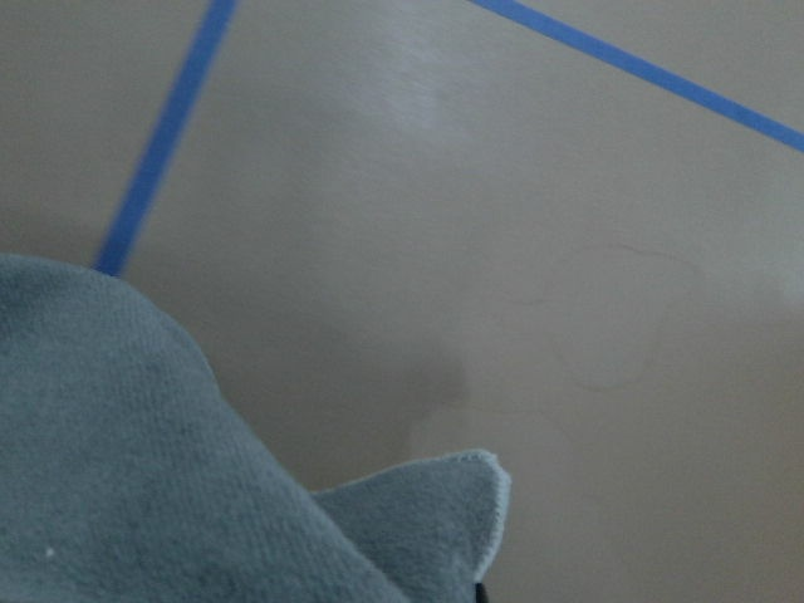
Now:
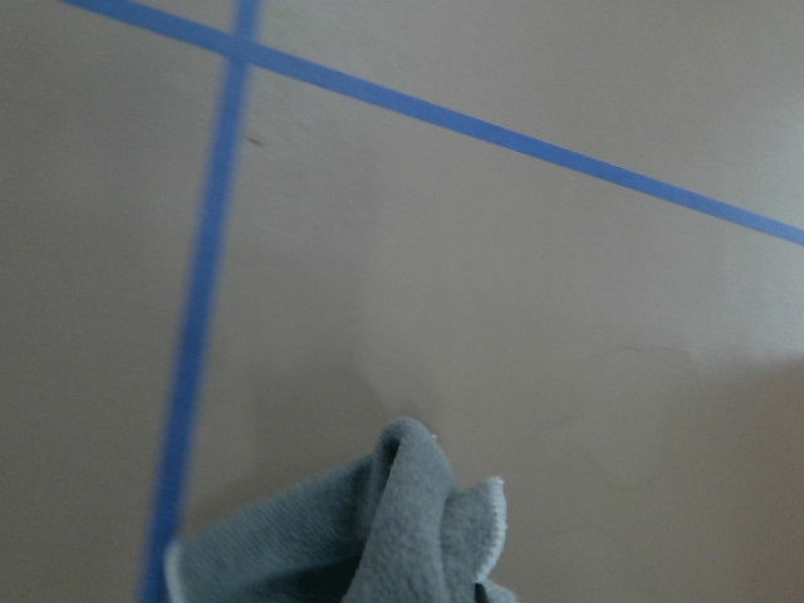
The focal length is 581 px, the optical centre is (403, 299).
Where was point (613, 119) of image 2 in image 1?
[701, 42]
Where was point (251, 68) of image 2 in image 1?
out of view
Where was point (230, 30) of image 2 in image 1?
out of view
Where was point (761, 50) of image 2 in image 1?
out of view
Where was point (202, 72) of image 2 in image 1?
out of view
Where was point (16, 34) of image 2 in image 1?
out of view
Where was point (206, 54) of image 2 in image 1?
out of view
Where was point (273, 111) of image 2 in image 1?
out of view
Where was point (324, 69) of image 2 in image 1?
out of view
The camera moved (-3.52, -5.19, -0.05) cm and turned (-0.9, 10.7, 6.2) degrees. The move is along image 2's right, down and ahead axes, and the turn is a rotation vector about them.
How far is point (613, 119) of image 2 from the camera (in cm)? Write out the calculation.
Match in image 1: (701, 42)
Lens distortion: small
With the camera's turn undone = (701, 42) rotated by (0.9, -10.7, -6.2) degrees = (549, 26)
Shift in y = 26 - 119 = -93 px
Pixels from centre = 26 - 299 = -273 px
Depth = (focal length · move down - pixels from centre · move ahead) / shift = (581 · (-5.19) - (-273) · (-0.05)) / (-93) = (-3015.39 - 13.65) / (-93) = -3029.04 / (-93) = 32.6 cm
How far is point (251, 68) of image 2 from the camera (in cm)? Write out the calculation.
Match in image 1: out of view, so can't triangulate
Depth ≈ 24.1 cm
